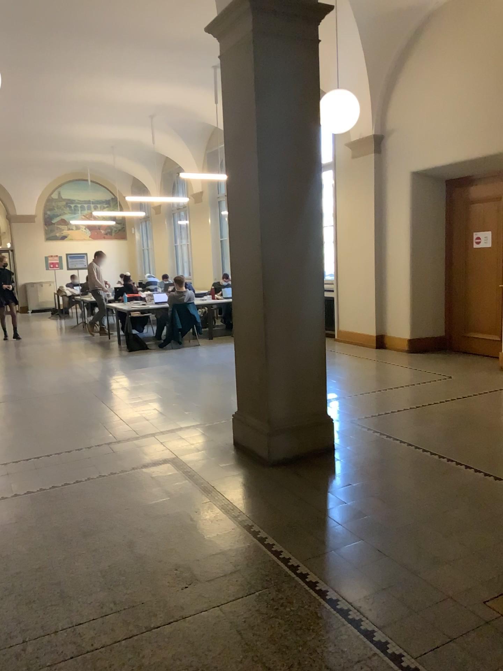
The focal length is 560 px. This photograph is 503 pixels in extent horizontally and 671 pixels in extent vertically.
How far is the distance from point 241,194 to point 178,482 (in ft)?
6.85

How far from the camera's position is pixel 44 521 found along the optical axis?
338cm

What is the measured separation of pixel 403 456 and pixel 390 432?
1.65 ft

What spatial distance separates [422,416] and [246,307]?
6.60 ft

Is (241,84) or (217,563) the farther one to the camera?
(241,84)

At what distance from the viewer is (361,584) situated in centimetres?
259

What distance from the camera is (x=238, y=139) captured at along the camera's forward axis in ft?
13.3

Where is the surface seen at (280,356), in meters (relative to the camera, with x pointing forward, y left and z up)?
(4.16, -0.22, -0.21)

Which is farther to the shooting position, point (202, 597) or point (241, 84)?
point (241, 84)

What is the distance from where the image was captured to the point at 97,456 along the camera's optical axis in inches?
176

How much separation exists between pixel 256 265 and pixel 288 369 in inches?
32.2

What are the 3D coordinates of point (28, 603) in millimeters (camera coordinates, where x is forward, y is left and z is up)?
(2576, 1028, -1274)

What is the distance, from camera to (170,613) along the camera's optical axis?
2463 millimetres

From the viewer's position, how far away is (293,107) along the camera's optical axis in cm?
399

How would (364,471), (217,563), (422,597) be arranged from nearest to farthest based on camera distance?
(422,597), (217,563), (364,471)

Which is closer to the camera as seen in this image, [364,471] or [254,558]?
[254,558]

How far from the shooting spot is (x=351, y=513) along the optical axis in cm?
330

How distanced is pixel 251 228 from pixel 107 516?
7.05 ft

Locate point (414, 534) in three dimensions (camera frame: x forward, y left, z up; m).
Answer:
(3.02, -0.89, -1.12)

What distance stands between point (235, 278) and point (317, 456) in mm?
1492

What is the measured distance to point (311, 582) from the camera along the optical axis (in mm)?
2639

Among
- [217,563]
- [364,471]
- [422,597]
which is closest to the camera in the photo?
[422,597]

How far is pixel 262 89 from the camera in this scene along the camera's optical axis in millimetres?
3883
